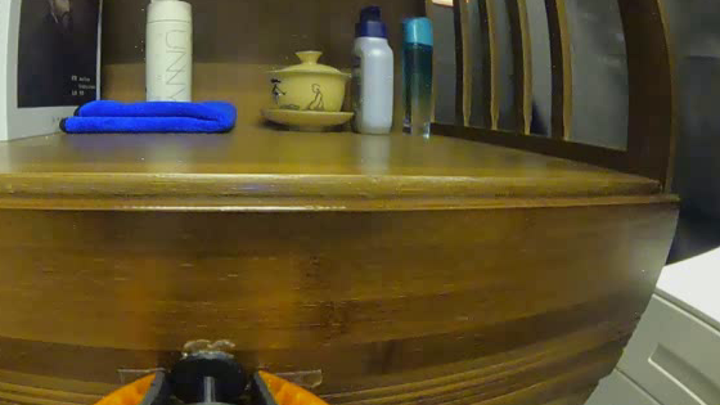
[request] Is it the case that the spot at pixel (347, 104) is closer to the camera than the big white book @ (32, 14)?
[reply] nope
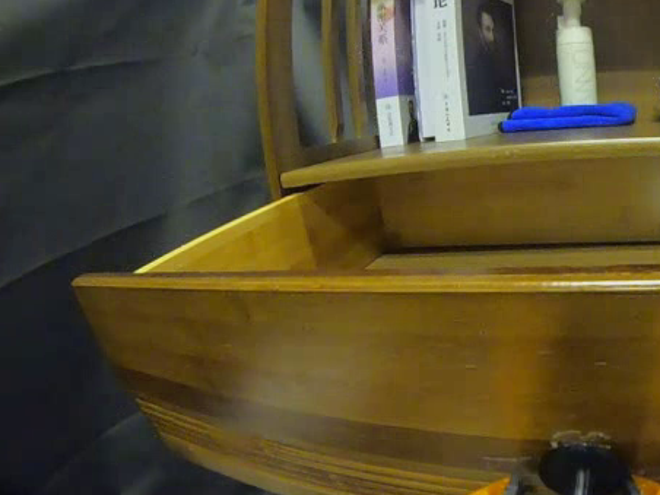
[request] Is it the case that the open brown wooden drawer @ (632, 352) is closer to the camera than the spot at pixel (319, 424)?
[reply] yep
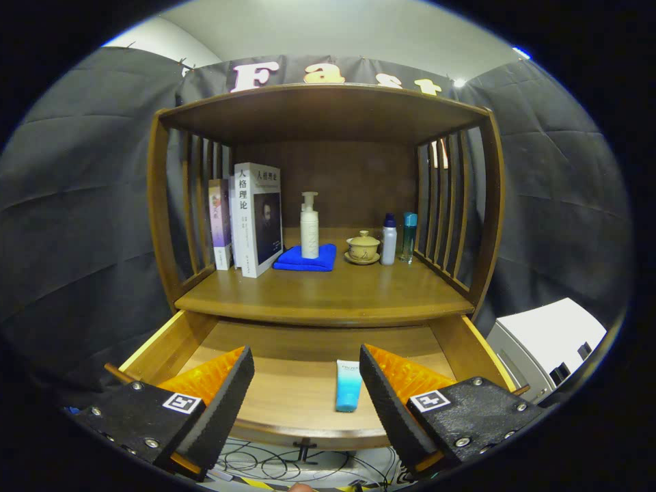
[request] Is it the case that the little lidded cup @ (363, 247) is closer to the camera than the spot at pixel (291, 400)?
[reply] nope
